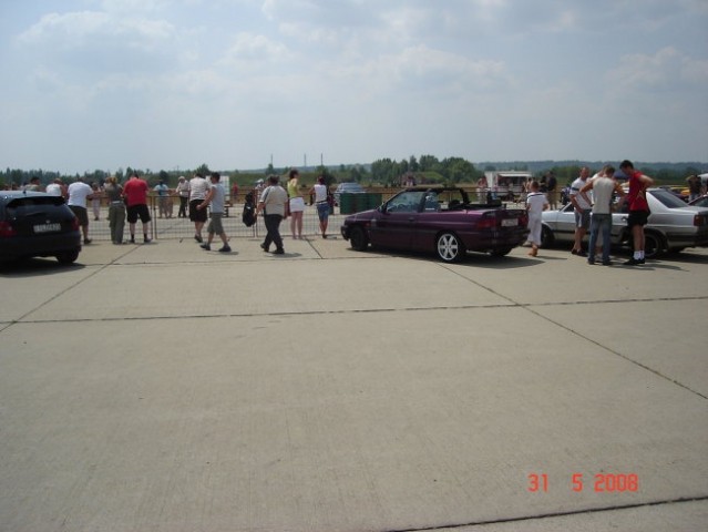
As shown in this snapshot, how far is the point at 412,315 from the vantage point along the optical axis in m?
7.22

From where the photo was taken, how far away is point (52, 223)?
11.1m

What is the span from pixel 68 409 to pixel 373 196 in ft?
72.1

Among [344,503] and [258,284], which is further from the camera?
[258,284]

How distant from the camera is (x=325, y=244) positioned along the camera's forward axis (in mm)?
14656

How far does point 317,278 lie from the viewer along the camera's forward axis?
385 inches

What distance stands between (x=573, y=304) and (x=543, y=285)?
1339 millimetres

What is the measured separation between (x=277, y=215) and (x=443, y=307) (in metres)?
5.87

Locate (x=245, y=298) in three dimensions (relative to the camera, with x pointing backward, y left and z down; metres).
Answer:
(-8.25, 1.49, 0.45)

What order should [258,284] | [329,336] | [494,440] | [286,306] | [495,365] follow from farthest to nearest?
[258,284] > [286,306] > [329,336] > [495,365] > [494,440]

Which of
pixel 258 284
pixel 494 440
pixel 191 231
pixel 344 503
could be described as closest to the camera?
pixel 344 503

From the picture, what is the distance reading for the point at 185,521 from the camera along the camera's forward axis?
9.84ft

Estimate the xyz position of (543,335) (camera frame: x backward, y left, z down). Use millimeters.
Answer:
(-6258, -1970, 720)

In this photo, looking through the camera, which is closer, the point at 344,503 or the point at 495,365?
the point at 344,503

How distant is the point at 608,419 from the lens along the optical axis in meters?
4.12

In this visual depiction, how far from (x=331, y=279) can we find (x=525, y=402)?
5544 millimetres

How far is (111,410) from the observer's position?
4.38 metres

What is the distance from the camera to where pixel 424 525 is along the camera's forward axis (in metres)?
2.95

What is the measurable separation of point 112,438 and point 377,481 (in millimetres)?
1794

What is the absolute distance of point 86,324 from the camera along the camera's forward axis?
22.9 feet

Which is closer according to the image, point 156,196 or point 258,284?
point 258,284

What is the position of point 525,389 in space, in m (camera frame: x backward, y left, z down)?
(-4.71, -1.34, 0.97)

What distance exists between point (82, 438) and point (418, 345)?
318 centimetres
